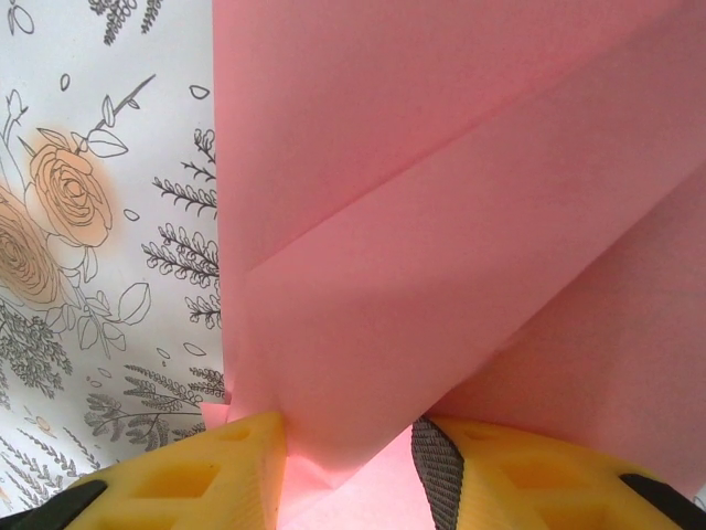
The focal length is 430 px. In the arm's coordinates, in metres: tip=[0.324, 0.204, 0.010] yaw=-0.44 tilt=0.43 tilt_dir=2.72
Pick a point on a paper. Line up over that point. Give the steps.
Paper: pixel (432, 162)
Going straight down, the gripper lands at: (361, 428)
Gap right in the image ≈ 0.012 m
Gap up in the image ≈ 0.057 m
Image right, in the arm's axes = (cos(yaw), sin(yaw)) = (cos(-0.44), sin(-0.44)) = (0.905, -0.426)
Image up, in the arm's axes = (-sin(yaw), cos(yaw)) = (0.426, 0.905)
Move = gap right * image right + gap up * image up = 0.012 * (0.905, -0.426) + 0.057 * (0.426, 0.905) = (0.035, 0.046) m
Goal = tip + move = (0.324, 0.204) + (0.035, 0.046) = (0.359, 0.250) m
Length of the move = sqrt(0.035^2 + 0.046^2) = 0.058 m
Lined up before the move (within 0.02 m)? 0.058 >= 0.02, so no
